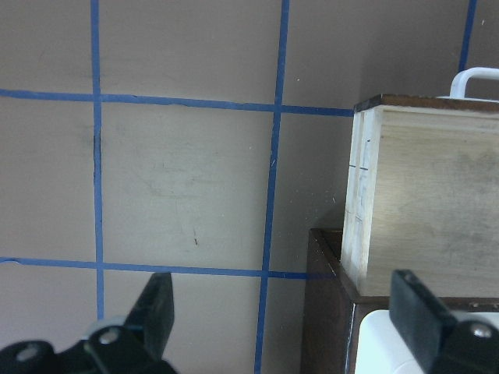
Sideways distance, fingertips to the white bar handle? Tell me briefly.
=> Maybe 197 millimeters right.
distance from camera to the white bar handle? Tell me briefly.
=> About 338 millimeters from the camera.
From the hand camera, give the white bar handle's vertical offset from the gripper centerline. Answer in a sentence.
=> Moving 104 millimeters up aligns it.
